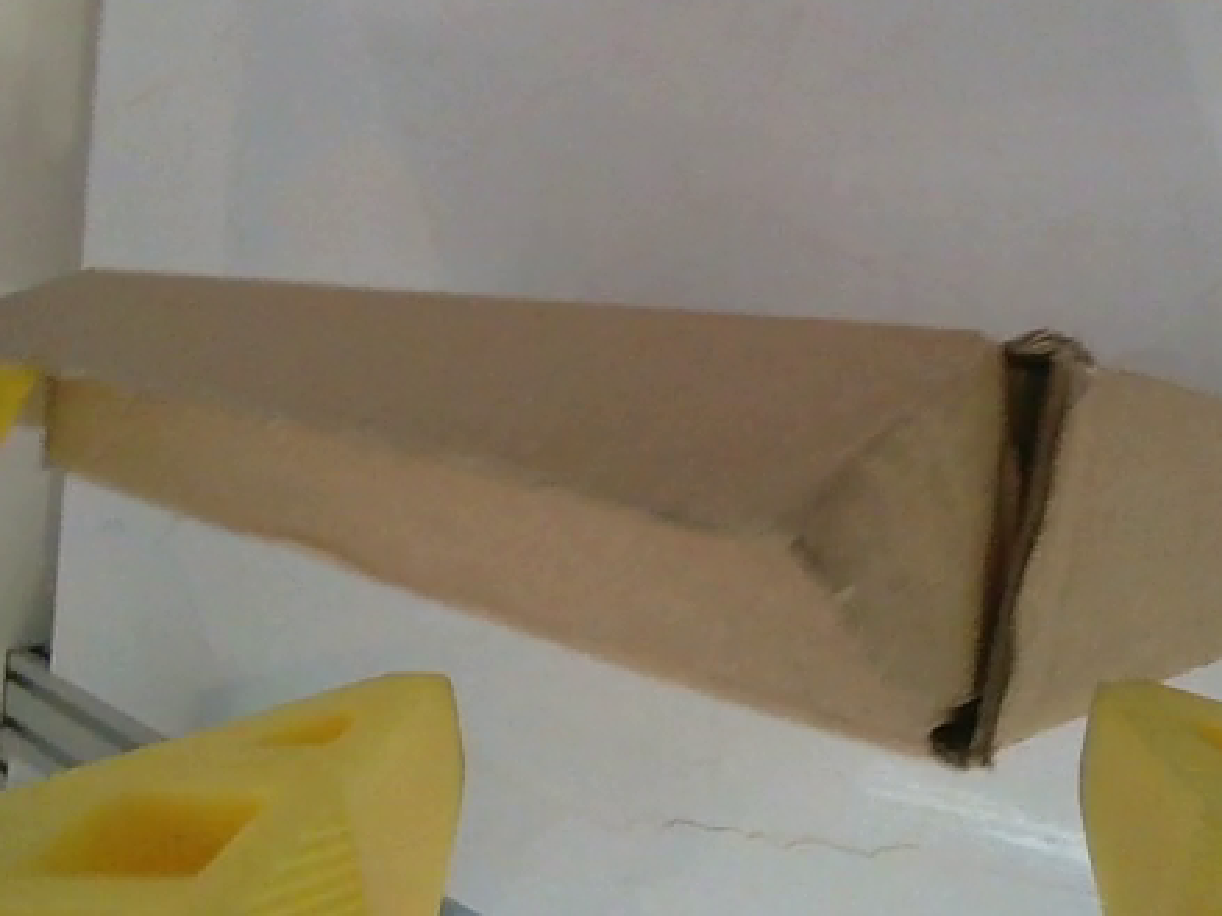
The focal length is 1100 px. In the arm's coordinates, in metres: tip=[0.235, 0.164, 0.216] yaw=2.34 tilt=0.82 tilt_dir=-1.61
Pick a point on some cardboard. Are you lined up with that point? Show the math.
Cardboard: pixel (864, 530)
Where the gripper would land if it went straight down: (1083, 617)
Error right in the image ≈ -0.006 m
Error up in the image ≈ 0.015 m
Image right, in the arm's axes = (cos(yaw), sin(yaw)) = (cos(2.34), sin(2.34)) = (-0.696, 0.718)
Image up, in the arm's axes = (-sin(yaw), cos(yaw)) = (-0.718, -0.696)
Move = error right × image right + error up × image up = -0.006 × (-0.696, 0.718) + 0.015 × (-0.718, -0.696) = (-0.007, -0.015) m
New position = tip + move = (0.235, 0.164) + (-0.007, -0.015) = (0.228, 0.149) m
Length of the move = √((-0.007)² + (-0.015)²) = 0.017 m
Lined up (within 0.02 m)? 0.017 < 0.02, so yes
